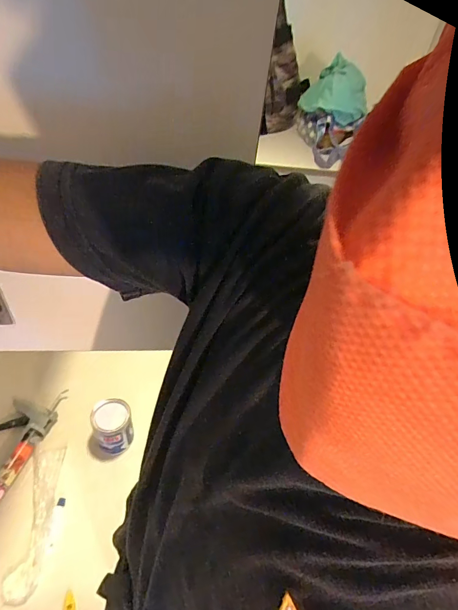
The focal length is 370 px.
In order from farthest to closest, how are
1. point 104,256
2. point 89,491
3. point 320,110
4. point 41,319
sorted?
point 320,110 → point 89,491 → point 41,319 → point 104,256

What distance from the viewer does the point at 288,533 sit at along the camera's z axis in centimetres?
19.7

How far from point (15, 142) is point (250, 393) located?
0.951 ft

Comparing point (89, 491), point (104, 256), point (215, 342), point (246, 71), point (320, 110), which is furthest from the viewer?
point (320, 110)

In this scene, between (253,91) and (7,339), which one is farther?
(7,339)

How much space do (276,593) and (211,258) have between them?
0.193m

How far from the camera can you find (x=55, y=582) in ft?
2.657

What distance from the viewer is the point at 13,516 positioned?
904 millimetres

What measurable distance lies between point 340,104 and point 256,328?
3.902ft

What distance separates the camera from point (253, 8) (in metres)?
0.313

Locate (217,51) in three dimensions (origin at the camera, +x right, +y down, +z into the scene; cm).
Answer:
(-1.1, -23.2, 33.7)

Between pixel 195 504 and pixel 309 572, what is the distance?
0.336ft

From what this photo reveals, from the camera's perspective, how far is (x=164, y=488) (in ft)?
1.002

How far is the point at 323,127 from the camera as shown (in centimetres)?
117.0

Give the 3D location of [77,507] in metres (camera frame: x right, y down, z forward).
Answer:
(-0.374, 0.502, 0.912)

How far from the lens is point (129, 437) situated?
1007mm

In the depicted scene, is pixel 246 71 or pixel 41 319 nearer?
pixel 246 71

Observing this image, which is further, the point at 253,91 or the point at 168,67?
the point at 253,91

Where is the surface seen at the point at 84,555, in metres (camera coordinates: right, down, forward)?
(-0.338, 0.585, 0.862)

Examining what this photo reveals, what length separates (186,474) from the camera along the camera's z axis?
27.1cm

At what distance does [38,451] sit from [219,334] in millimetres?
942

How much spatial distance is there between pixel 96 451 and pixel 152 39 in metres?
0.985

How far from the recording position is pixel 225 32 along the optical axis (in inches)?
12.58
